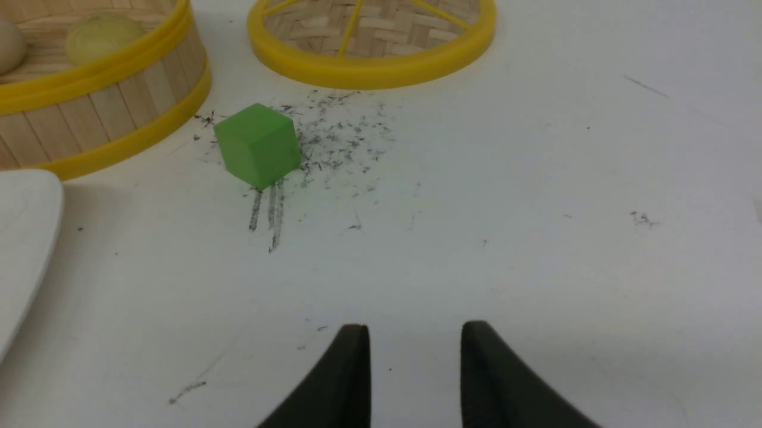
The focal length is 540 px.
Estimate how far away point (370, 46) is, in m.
0.42
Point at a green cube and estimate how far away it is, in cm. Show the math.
Position in the image: (258, 146)
Opposite edges: (240, 110), (278, 180)
Apparent size = sqrt((278 - 240)**2 + (180 - 110)**2) = 80 px
Physical size ~ 4.8 cm
Distance from the camera = focal length * physical size / apparent size = 540 * 4.8 / 80 = 32.4 cm
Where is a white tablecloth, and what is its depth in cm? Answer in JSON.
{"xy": [566, 179], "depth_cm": 32.9}
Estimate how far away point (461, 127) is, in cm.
37.5
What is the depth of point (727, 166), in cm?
33.2
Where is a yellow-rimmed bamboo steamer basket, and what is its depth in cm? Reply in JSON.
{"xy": [102, 119], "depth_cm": 33.6}
